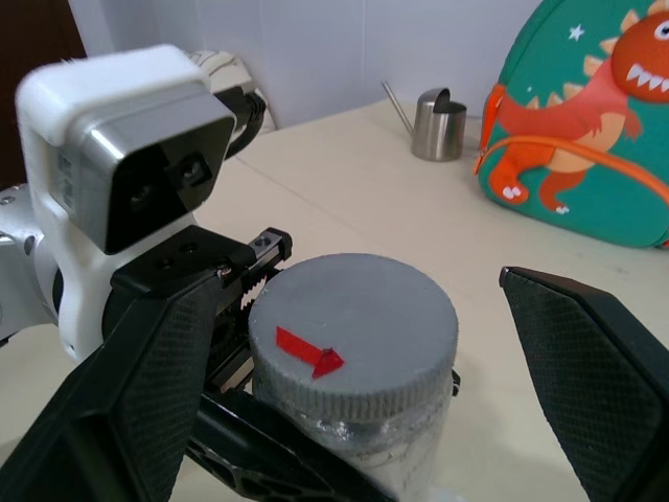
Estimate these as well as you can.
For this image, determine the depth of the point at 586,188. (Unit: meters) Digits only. 0.411
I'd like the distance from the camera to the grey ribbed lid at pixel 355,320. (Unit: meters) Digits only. 0.102
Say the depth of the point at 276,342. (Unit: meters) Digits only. 0.096
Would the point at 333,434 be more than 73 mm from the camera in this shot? Yes
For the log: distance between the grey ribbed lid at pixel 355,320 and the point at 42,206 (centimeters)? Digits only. 8.6
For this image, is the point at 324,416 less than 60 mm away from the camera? No
